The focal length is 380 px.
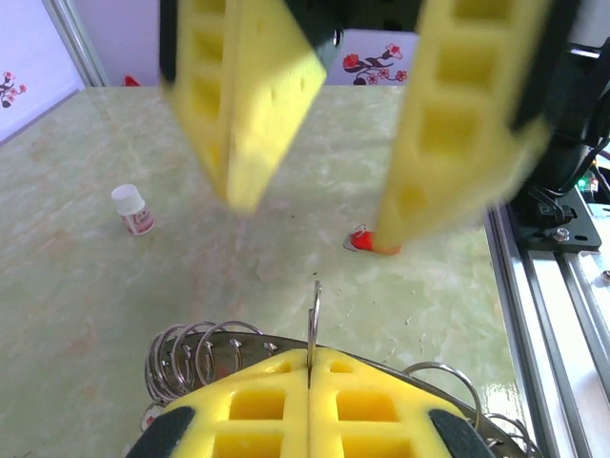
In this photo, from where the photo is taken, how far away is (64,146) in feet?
1.886

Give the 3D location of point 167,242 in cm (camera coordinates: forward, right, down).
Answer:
(39.8, -14.7, 1.5)

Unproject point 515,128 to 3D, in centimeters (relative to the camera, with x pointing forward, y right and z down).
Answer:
(6.6, 3.7, -1.8)

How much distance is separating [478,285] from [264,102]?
0.288 metres

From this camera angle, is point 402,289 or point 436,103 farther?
point 402,289

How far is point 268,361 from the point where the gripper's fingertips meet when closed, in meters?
0.016

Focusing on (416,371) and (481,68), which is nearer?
(481,68)

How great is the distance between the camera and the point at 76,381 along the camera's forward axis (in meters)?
0.291

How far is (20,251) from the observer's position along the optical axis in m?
0.408

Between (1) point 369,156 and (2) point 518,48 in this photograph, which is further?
(1) point 369,156

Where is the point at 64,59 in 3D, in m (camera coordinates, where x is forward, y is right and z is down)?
(0.719, -0.467, -0.328)

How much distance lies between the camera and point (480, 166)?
0.069 m

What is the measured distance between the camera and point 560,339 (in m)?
0.285

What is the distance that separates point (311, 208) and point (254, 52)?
328 millimetres

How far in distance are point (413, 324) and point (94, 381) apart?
0.256 metres

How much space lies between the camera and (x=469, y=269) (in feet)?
1.108

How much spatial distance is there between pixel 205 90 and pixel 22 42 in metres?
0.764

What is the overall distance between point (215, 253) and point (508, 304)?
27.3 cm

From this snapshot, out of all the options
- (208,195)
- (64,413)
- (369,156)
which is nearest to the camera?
(64,413)

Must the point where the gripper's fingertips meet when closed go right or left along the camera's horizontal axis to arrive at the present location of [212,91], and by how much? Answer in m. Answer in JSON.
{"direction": "left", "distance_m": 0.025}

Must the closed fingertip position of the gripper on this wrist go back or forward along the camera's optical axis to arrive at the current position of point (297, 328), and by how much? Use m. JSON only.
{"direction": "forward", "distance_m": 0.215}

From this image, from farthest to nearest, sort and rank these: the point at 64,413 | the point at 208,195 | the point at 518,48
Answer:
the point at 208,195, the point at 64,413, the point at 518,48

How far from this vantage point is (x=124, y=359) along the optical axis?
0.992 ft

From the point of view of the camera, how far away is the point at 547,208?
36.2cm

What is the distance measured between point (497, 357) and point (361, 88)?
49.0 cm

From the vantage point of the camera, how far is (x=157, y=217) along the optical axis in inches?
16.94

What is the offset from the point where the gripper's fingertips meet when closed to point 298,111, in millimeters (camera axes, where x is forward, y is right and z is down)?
(26, -3, -68)
